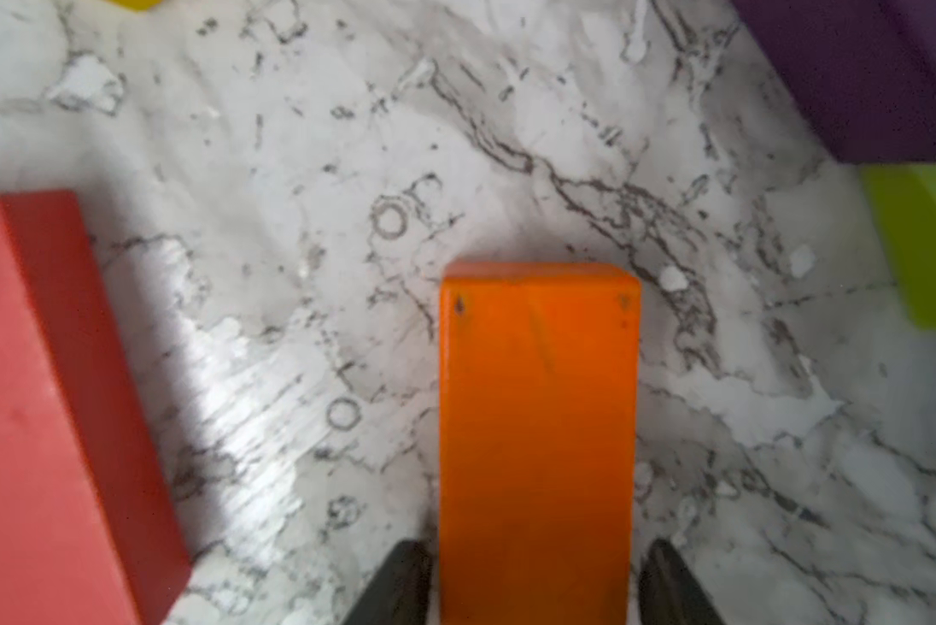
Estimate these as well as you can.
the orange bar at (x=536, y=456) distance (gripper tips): 1.1 in.
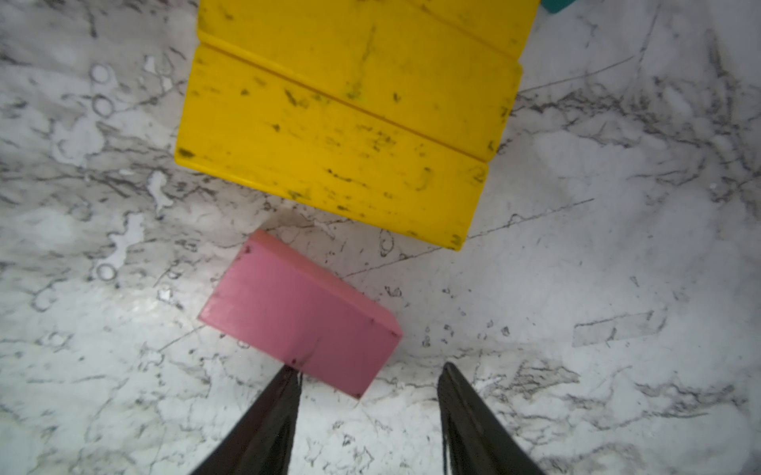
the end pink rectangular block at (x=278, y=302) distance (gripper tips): 1.7 in.
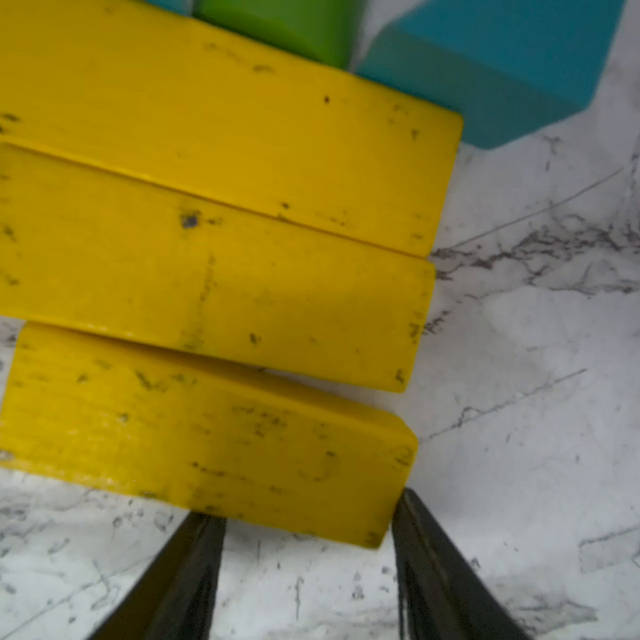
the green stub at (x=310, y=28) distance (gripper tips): 4.1 in.
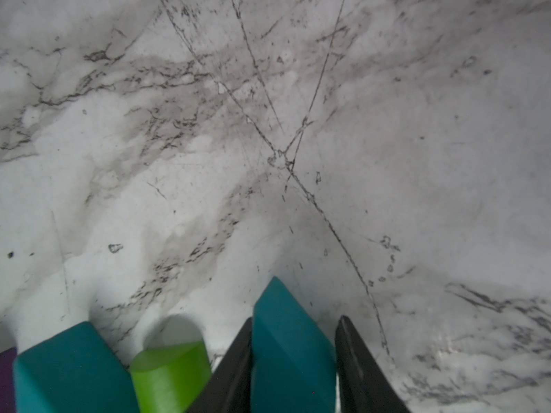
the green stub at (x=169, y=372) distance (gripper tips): 2.4 in.
